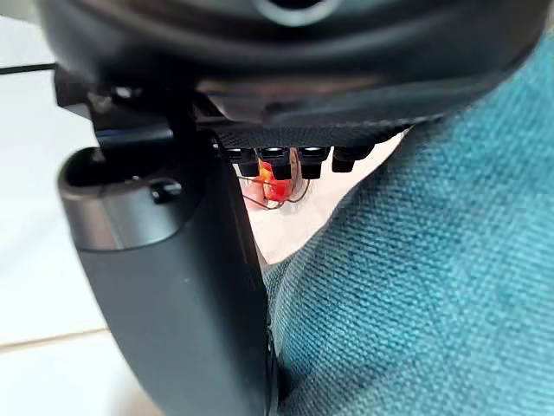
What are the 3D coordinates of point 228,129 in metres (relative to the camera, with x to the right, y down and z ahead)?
(-0.014, -0.021, 0.070)

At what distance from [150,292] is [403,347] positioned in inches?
2.35

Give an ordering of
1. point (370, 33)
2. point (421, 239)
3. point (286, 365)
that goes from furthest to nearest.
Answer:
point (286, 365) > point (421, 239) > point (370, 33)

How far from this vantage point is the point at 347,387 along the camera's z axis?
69mm

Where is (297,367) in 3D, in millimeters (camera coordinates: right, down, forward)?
(4, 49, 81)

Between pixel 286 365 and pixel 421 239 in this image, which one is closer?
pixel 421 239

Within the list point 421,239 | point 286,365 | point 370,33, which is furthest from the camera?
point 286,365

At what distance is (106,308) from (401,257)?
0.071 metres

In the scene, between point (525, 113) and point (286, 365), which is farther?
point (286, 365)

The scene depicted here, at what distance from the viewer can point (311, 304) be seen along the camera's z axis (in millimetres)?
79

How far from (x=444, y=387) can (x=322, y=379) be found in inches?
1.20

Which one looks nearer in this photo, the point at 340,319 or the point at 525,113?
the point at 525,113

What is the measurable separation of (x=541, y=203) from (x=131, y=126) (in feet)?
0.271

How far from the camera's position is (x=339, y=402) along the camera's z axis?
0.069 meters

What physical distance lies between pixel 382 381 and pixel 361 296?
2.0 cm

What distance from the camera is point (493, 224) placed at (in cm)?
5.5

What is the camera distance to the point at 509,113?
0.053 m

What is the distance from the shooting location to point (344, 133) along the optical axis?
0.074 m

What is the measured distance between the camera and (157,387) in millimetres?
71

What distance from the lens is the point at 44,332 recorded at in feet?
2.069

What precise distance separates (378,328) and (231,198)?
0.165 ft

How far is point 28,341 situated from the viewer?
23.99 inches

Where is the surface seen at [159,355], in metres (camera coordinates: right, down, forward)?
(-0.031, 0.037, 0.066)
